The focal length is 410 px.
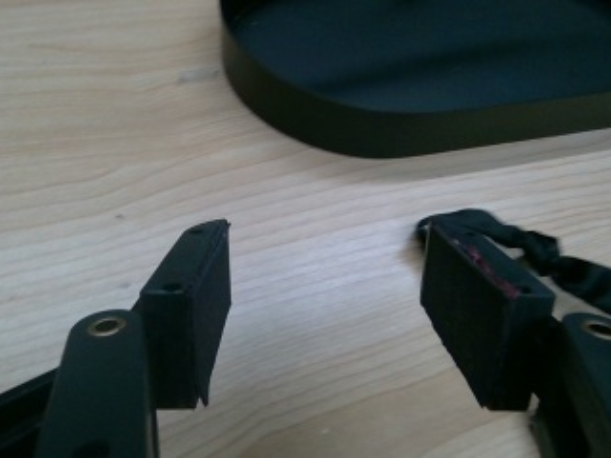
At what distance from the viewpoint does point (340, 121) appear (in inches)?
7.11

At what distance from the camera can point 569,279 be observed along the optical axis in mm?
159

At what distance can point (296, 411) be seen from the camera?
0.135m

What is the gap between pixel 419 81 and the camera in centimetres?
23.2

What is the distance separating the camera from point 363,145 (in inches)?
7.54

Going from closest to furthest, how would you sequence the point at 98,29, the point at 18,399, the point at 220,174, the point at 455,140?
the point at 18,399
the point at 220,174
the point at 455,140
the point at 98,29

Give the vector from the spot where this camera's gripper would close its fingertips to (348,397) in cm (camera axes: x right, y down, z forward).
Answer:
(0.9, 5.0, 2.6)

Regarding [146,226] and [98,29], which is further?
[98,29]

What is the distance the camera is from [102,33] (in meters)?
0.221

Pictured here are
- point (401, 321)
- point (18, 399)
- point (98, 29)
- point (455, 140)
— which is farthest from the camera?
point (98, 29)

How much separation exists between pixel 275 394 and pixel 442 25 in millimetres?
245

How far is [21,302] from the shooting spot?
139 mm

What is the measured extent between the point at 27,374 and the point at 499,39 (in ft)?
0.998

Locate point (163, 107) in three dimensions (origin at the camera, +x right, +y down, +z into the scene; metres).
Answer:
(-0.069, -0.059, 0.198)

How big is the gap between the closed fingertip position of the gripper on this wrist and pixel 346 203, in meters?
0.074

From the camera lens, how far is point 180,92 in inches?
8.08

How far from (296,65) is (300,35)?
28 mm

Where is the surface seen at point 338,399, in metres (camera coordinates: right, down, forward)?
(0.011, 0.057, 0.138)

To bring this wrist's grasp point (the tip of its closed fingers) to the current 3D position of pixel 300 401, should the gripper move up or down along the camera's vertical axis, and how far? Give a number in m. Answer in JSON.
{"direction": "down", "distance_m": 0.050}

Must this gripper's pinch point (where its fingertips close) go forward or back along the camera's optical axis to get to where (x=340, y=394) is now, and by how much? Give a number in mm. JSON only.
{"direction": "forward", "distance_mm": 27}

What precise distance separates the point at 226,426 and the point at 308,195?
9.7 centimetres

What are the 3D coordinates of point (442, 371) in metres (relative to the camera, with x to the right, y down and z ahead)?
(0.048, 0.051, 0.149)

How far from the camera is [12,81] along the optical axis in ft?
0.634

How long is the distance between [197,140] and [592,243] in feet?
0.609

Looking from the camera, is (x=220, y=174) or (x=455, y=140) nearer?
(x=220, y=174)

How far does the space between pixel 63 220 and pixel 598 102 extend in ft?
0.825

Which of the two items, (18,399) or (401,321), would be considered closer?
(18,399)
